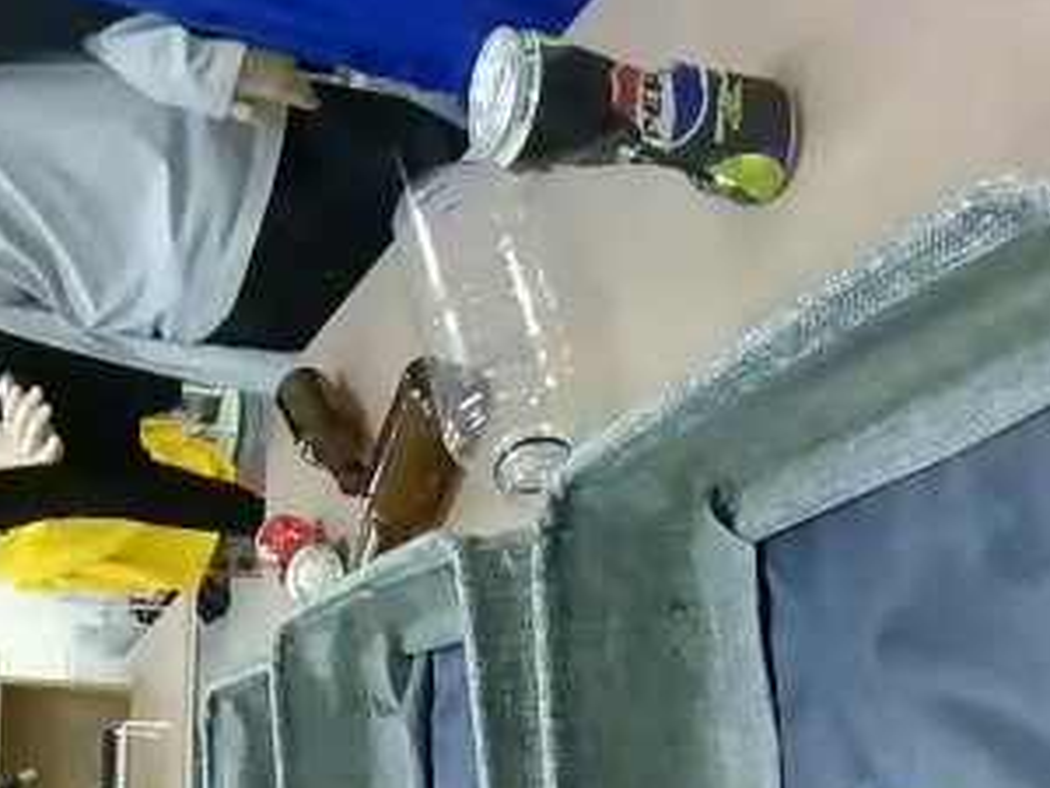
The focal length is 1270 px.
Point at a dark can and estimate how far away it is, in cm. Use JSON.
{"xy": [551, 106], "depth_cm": 46.9}
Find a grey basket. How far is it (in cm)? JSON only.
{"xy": [1027, 302], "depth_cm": 34.4}
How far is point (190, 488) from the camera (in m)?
1.51
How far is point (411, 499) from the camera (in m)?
0.86
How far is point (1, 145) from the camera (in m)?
1.13
